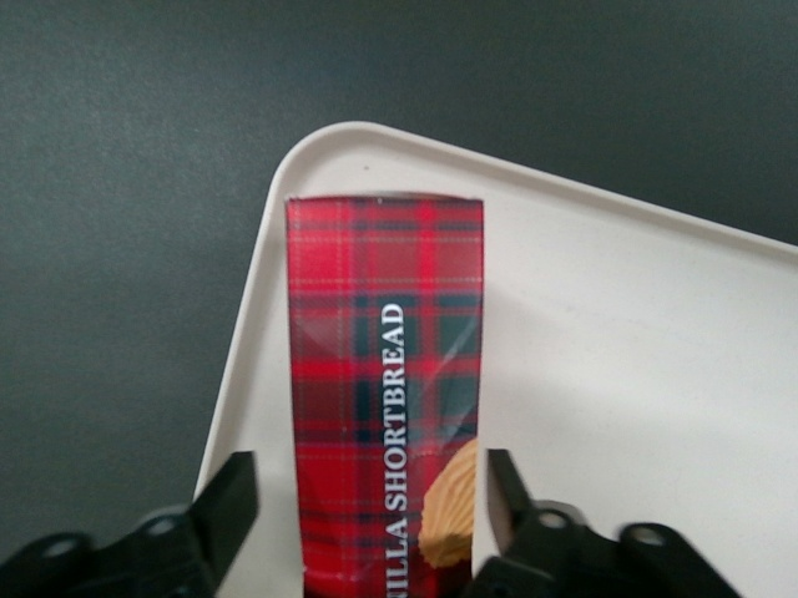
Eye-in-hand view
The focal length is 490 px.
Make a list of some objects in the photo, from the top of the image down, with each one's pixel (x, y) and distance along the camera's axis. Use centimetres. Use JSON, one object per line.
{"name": "red plaid shortbread box", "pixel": [385, 292], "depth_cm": 10.9}
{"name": "white plastic tray", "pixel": [640, 361], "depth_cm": 20.9}

